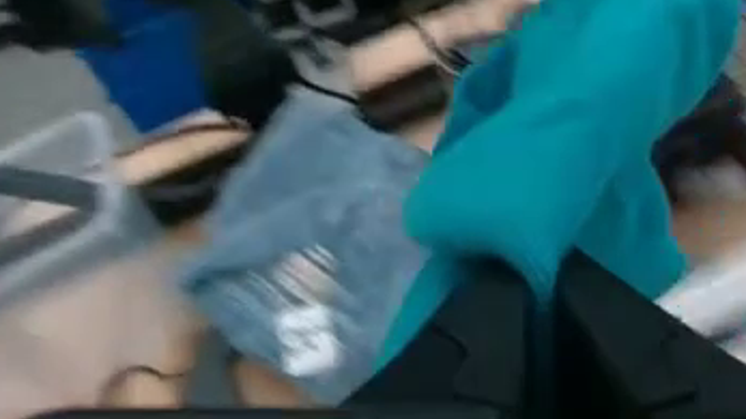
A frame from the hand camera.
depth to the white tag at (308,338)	20 inches
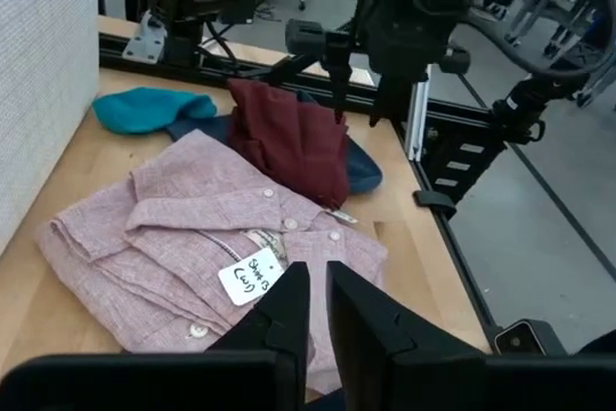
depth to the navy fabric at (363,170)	19 inches
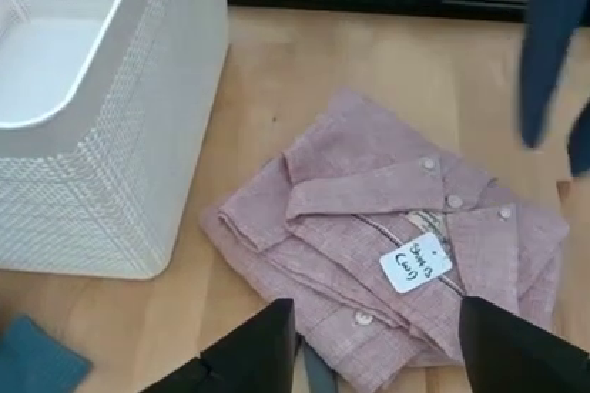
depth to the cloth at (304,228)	15 inches
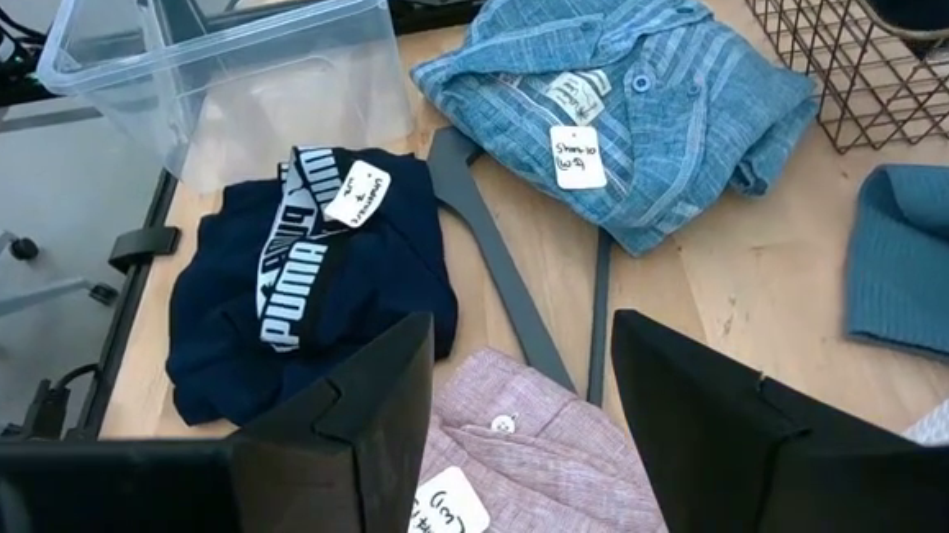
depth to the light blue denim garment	14 inches
